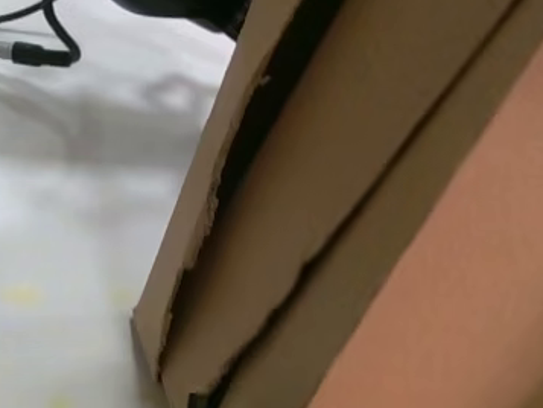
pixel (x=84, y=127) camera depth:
0.334 metres
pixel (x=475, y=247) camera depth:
0.193 metres
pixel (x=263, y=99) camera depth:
0.154 metres
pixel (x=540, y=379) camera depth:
0.234 metres
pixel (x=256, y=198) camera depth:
0.165 metres
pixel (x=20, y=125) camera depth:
0.308 metres
